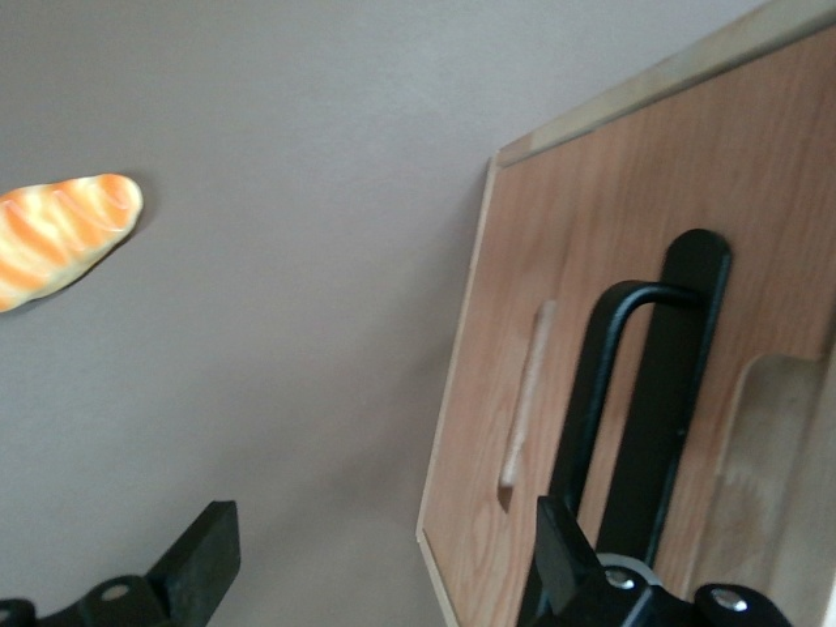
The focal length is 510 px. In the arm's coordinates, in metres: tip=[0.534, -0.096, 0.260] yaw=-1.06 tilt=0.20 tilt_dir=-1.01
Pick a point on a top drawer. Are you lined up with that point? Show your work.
Top drawer: at (614, 340)
Spot straight below the gripper: (342, 339)
Offset right in the image ≈ 0.074 m
Offset up in the image ≈ 0.044 m
Image right, in the arm's axes = (cos(yaw), sin(yaw)) = (cos(-1.06), sin(-1.06)) = (0.489, -0.872)
Image up, in the arm's axes = (-sin(yaw), cos(yaw)) = (0.872, 0.489)
Move = offset right × image right + offset up × image up = 0.074 × (0.489, -0.872) + 0.044 × (0.872, 0.489) = (0.075, -0.043) m
New position = tip + move = (0.534, -0.096) + (0.075, -0.043) = (0.609, -0.139) m
Length of the move = √(0.075² + (-0.043)²) = 0.086 m
Lined up (within 0.02 m)? 0.086 ≥ 0.02, so no
